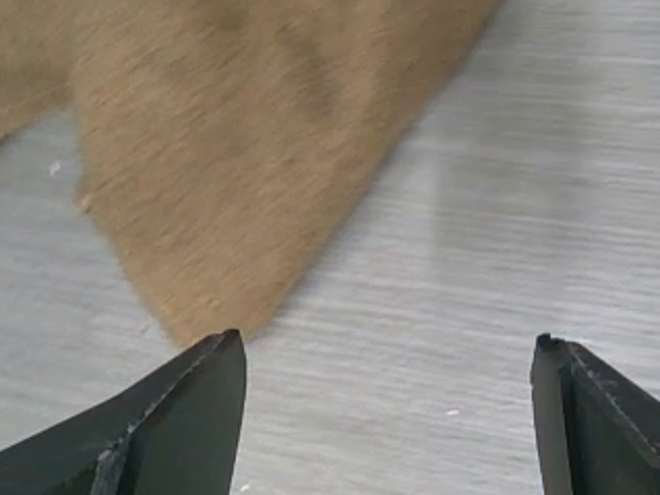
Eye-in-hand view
> Find which of point (63, 400) and point (630, 409) lies farther from the camera.
Point (63, 400)
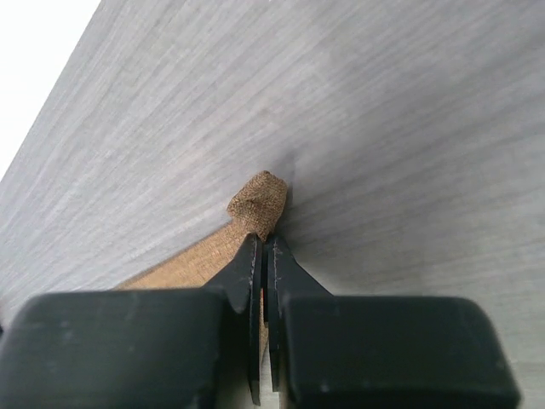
> Find which of point (484, 164) and point (115, 67) lies farther from the camera.
Point (115, 67)
